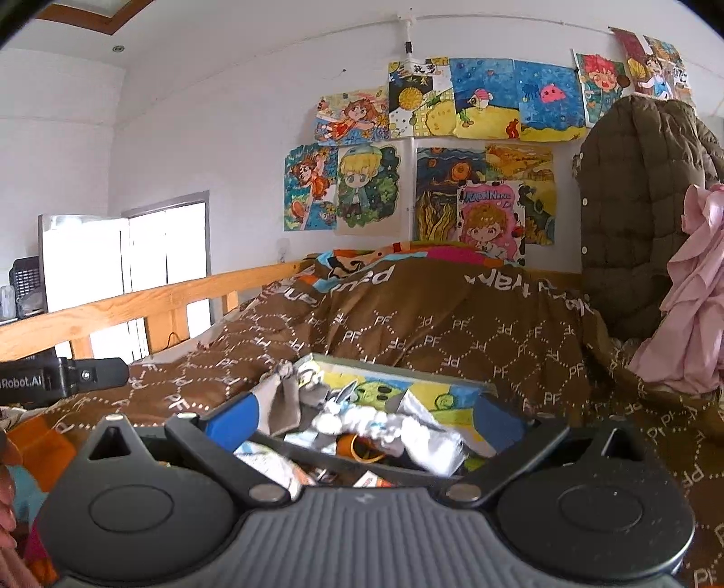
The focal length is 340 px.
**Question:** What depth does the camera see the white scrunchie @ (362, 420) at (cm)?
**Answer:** 39.7

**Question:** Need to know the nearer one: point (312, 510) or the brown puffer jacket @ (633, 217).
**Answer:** point (312, 510)

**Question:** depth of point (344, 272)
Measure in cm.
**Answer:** 112.2

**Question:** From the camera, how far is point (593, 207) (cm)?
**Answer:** 73.8

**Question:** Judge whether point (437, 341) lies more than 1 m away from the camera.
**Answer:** No.

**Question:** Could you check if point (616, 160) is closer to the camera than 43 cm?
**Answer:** No.

